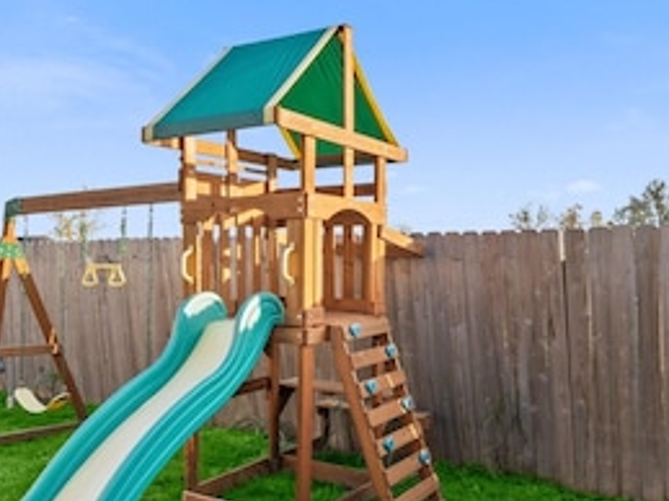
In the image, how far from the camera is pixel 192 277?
16.7 feet

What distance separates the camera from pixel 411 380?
574 centimetres

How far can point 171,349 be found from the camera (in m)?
4.35

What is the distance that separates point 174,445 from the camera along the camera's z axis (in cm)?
353

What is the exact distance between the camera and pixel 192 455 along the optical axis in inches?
187

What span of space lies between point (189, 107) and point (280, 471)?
8.54 feet

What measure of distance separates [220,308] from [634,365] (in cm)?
264

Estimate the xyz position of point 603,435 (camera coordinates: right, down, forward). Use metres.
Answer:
(1.77, 1.22, 4.78)

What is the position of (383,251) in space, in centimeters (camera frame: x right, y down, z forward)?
(35, 2, 520)

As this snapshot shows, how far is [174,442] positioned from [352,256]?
2.09 meters

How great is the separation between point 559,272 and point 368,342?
1395mm

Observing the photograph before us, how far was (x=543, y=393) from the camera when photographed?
5.05 meters

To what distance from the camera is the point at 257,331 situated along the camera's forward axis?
4.30 m

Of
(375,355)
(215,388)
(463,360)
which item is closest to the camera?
(215,388)

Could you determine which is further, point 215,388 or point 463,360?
point 463,360

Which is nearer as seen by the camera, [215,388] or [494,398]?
[215,388]

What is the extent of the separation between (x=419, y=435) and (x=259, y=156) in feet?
8.04

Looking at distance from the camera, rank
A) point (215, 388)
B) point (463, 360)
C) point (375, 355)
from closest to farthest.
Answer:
point (215, 388) → point (375, 355) → point (463, 360)

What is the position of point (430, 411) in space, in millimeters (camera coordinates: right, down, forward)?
(733, 1232, 5614)

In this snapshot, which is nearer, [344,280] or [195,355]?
[195,355]

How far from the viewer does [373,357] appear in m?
4.59

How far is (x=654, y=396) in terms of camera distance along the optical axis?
4.59 metres

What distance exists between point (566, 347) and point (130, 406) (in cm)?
281
